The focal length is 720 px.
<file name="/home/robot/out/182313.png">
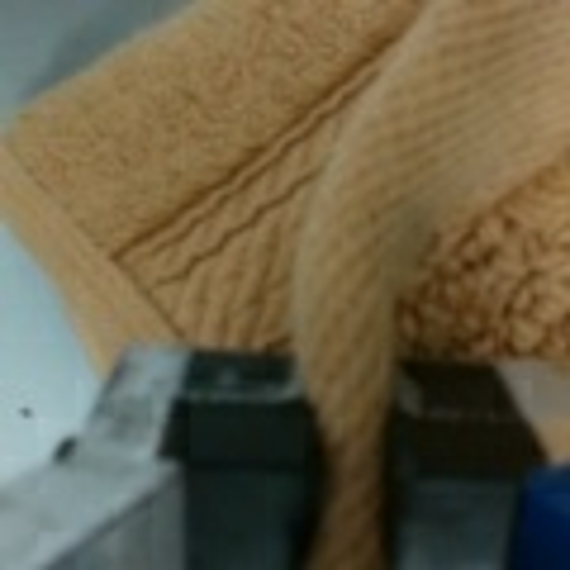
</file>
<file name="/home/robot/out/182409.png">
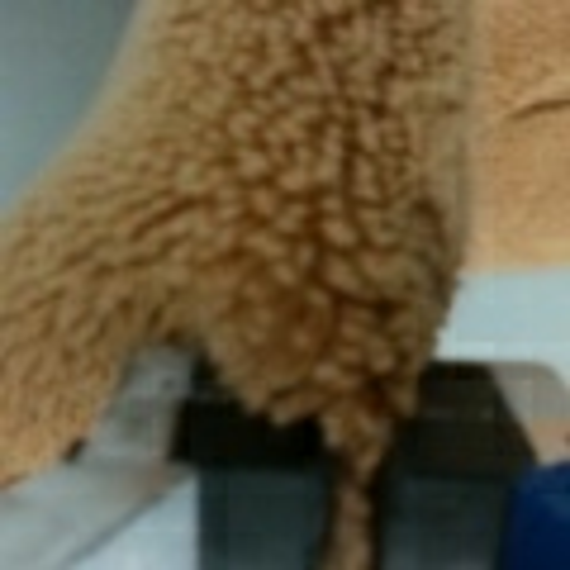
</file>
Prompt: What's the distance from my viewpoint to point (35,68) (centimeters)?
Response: 17.7 centimetres

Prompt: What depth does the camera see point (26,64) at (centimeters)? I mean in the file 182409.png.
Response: 17.7 centimetres

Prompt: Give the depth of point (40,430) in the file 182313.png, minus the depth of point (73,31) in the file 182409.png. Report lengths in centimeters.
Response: 2.7 centimetres

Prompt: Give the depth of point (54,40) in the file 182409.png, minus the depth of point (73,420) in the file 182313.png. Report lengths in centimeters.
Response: -2.7 centimetres

